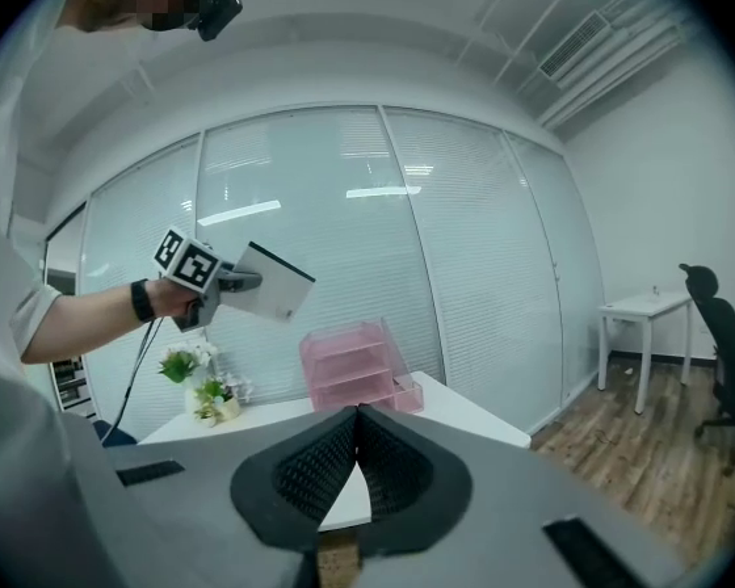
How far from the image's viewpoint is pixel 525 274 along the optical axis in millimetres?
1112

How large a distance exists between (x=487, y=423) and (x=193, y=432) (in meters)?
0.957

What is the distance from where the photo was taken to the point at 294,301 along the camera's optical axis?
1.401ft

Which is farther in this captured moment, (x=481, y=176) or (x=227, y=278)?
(x=481, y=176)

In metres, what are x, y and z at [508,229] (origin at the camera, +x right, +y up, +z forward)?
(0.922, 0.428, 1.119)

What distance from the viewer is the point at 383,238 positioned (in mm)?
928

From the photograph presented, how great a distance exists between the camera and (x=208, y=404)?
0.552 m

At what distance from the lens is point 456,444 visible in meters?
0.064

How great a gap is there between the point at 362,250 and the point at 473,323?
0.690 meters

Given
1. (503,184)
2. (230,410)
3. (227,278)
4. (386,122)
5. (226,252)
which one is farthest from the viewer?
(503,184)

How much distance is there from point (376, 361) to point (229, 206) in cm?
96.4

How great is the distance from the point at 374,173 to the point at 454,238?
0.547 metres

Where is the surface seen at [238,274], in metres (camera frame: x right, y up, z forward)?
(-0.229, 0.035, 0.314)

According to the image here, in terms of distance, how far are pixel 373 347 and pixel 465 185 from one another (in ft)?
3.768

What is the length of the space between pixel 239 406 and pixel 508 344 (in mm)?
1441

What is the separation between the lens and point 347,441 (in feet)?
0.299

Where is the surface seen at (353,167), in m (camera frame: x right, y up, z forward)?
(-0.068, 0.665, 0.942)

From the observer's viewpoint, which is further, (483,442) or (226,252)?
(226,252)

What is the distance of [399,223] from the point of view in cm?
95.4

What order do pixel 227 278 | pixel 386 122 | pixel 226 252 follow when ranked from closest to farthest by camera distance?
pixel 227 278, pixel 226 252, pixel 386 122

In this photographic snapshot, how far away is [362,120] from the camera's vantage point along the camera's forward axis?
39.17 inches

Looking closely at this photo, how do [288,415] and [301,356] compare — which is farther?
[288,415]

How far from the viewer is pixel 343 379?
484 mm
